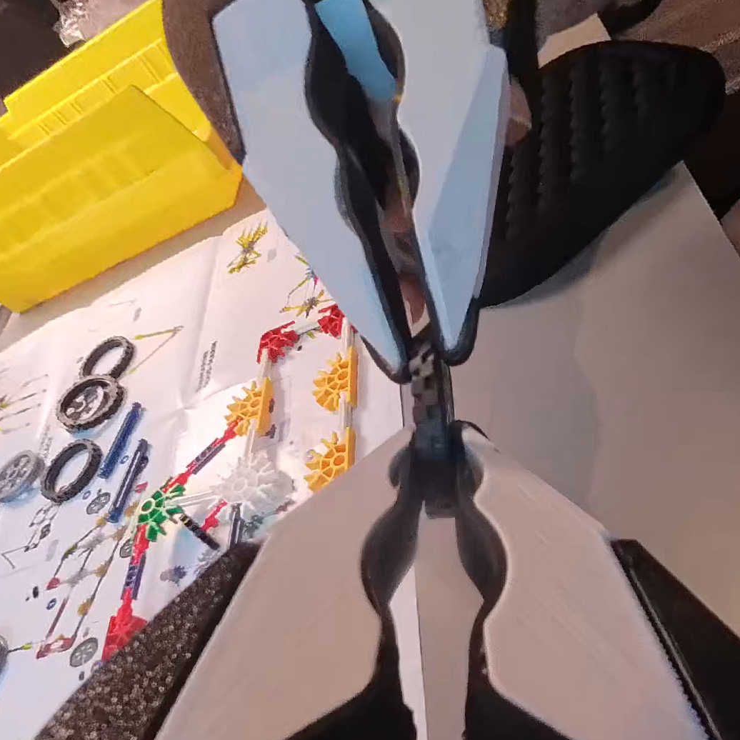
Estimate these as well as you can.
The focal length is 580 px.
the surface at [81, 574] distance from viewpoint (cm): 32.1
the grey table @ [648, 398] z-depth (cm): 21.2
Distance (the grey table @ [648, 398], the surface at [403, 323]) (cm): 12.9
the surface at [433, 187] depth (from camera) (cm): 12.9
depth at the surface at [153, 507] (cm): 29.9
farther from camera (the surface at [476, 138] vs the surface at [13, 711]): surface at [13, 711]
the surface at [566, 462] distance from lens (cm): 21.2
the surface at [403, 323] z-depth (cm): 13.4
